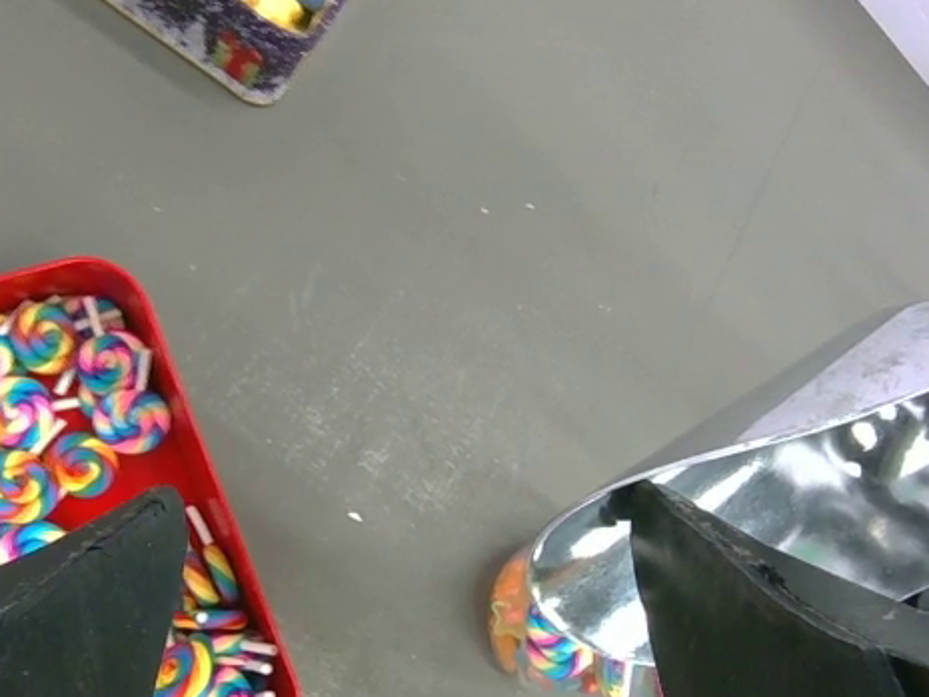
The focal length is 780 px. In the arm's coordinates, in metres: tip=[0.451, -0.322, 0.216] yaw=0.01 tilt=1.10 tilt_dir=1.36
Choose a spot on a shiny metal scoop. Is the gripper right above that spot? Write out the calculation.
Shiny metal scoop: pixel (874, 462)
Spot straight below the gripper: (245, 525)
Error right in the image ≈ 0.095 m
Error up in the image ≈ 0.010 m
Image right, in the arm's axes = (cos(yaw), sin(yaw)) = (cos(0.01), sin(0.01)) = (1.000, 0.010)
Image up, in the arm's axes = (-sin(yaw), cos(yaw)) = (-0.010, 1.000)
Move = error right · image right + error up · image up = 0.095 · (1.000, 0.010) + 0.010 · (-0.010, 1.000) = (0.095, 0.011) m
Target = tip + move = (0.451, -0.322) + (0.095, 0.011) = (0.546, -0.311) m
Distance to move = √(0.095² + 0.011²) = 0.096 m
Lined up (within 0.02 m)? 0.096 ≥ 0.02, so no
